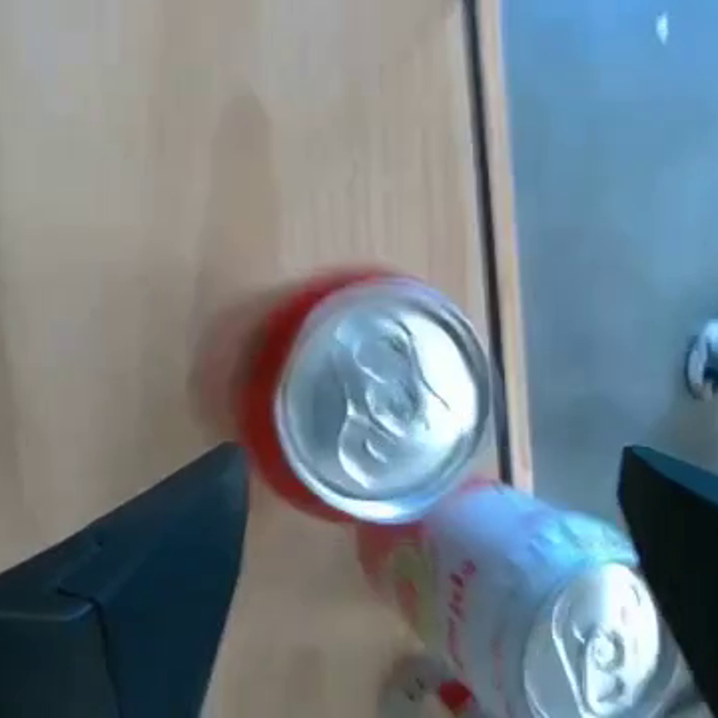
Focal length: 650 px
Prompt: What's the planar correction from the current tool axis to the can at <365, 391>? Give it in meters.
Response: Left by 0.018 m, then down by 0.021 m

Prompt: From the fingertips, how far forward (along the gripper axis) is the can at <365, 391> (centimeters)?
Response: ~8.2 cm

